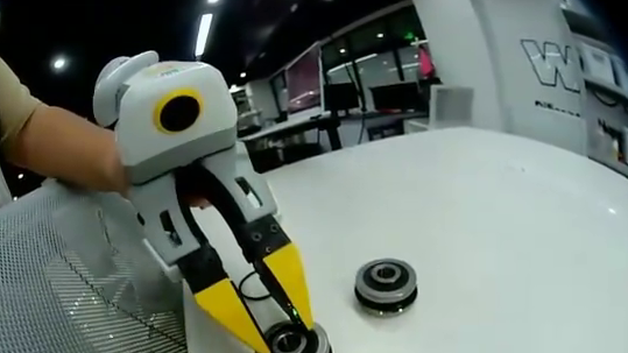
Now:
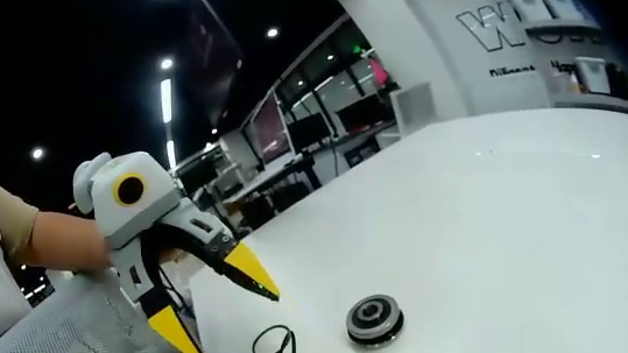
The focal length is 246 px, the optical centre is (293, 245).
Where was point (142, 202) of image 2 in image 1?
moved
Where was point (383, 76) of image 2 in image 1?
[429, 68]
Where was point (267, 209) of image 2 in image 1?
[277, 159]
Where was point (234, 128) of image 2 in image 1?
[263, 77]
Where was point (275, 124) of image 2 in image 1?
[312, 76]
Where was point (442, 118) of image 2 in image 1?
[476, 125]
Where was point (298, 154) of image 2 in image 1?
[327, 111]
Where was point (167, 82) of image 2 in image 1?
[208, 16]
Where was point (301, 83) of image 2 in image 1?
[343, 51]
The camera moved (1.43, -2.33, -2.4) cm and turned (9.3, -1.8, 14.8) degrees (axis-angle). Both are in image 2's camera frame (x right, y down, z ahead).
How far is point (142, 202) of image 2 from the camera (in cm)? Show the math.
Match in image 1: it moved, so can't triangulate
Depth ≈ 17.2 cm
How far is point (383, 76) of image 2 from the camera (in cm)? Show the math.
Match in image 1: (429, 68)
Lens distortion: too large to triangulate
Depth ≈ 186.9 cm
